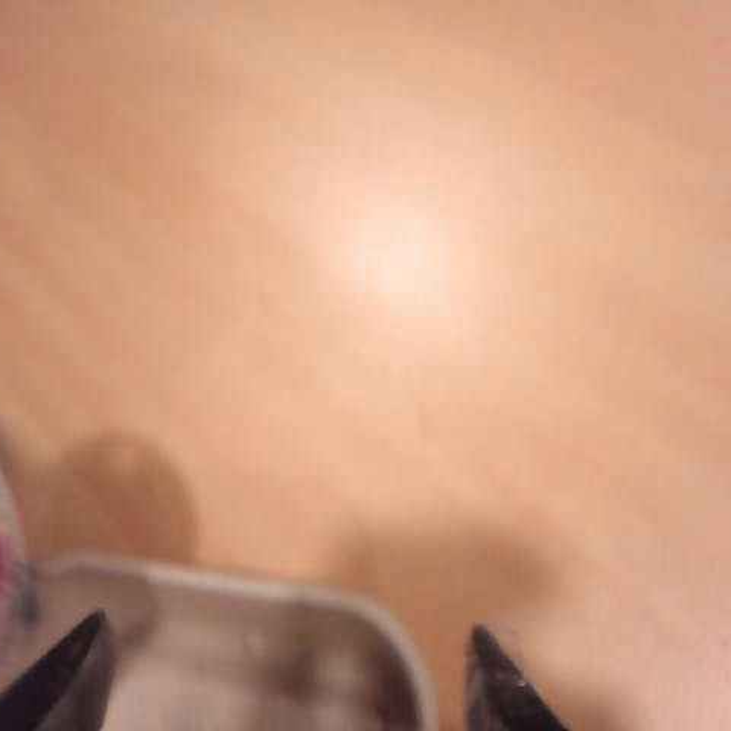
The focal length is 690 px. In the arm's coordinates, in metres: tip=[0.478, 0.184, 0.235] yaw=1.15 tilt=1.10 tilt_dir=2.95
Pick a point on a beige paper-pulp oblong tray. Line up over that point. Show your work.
Beige paper-pulp oblong tray: pixel (224, 654)
Going straight down, the gripper lands at: (541, 705)
Error right in the picture: about -0.119 m
Error up in the picture: about 0.017 m
Picture right, in the arm's axes = (cos(yaw), sin(yaw)) = (cos(1.15), sin(1.15)) = (0.408, 0.913)
Picture up, in the arm's axes = (-sin(yaw), cos(yaw)) = (-0.913, 0.408)
Move = error right * picture right + error up * picture up = -0.119 * (0.408, 0.913) + 0.017 * (-0.913, 0.408) = (-0.064, -0.102) m
Goal = tip + move = (0.478, 0.184) + (-0.064, -0.102) = (0.414, 0.082) m
Length of the move = sqrt((-0.064)^2 + (-0.102)^2) = 0.120 m
Lined up already (within 0.02 m)? 0.120 >= 0.02, so no
